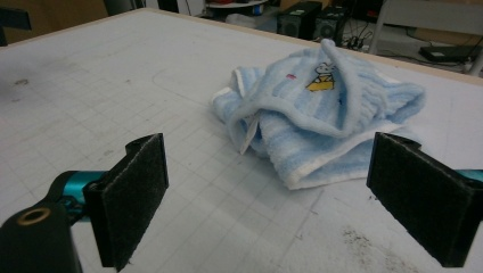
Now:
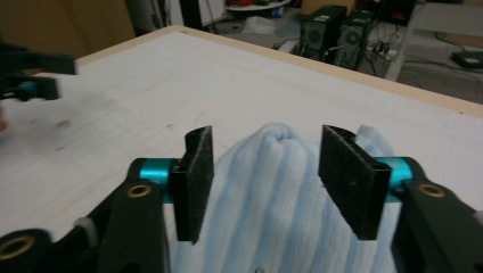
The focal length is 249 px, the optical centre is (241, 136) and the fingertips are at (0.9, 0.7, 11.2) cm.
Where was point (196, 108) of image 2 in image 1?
[156, 67]
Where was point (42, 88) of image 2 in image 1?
out of view
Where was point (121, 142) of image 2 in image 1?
[78, 94]
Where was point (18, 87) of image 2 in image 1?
out of view
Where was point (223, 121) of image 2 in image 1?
[181, 76]
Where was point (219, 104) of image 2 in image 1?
[179, 64]
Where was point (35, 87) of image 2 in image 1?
out of view
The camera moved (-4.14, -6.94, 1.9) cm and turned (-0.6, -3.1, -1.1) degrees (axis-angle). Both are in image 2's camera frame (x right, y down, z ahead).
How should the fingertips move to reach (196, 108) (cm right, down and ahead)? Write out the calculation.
Match in image 1: (156, 67)
Lens distortion: small
Without the rotation = (156, 67) rotated by (0.6, 3.1, 1.1) degrees = (172, 64)
Shift in y = 64 - 108 = -44 px
Pixels from centre = 64 - 136 = -72 px
Depth = (focal length × move down - pixels from centre × move ahead) / shift = (249 × (-6.94) - (-72) × 1.9) / (-44) = (-1728.06 - (-136.8)) / (-44) = -1591.26 / (-44) = 36.2 cm
Right of the camera = (x - centre x) × depth / focal length = (196 - 241) × 36.2 / 249 = -6.5 cm
Down from the camera = (y - centre y) × depth / focal length = (108 - 136) × 36.2 / 249 = -4.1 cm
From the fingertips = (right, down, depth) - fingertips = (-6.5, -4.1, 36.2) - (0.9, 0.7, 11.2) = (-7.4, -4.8, 25.0) cm
Would the fingertips close on that exact spot? no
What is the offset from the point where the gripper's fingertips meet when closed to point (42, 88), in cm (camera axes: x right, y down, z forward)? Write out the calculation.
Match in image 1: out of view, so can't triangulate
Depth by eye ≈ 24.8 cm
Right of the camera ≈ -20.0 cm
Down from the camera ≈ -4.9 cm
From the fingertips = (right, down, depth) - fingertips = (-20.0, -4.9, 24.8) - (0.9, 0.7, 11.2) = (-20.9, -5.6, 13.6) cm
Would the fingertips close on that exact spot? no
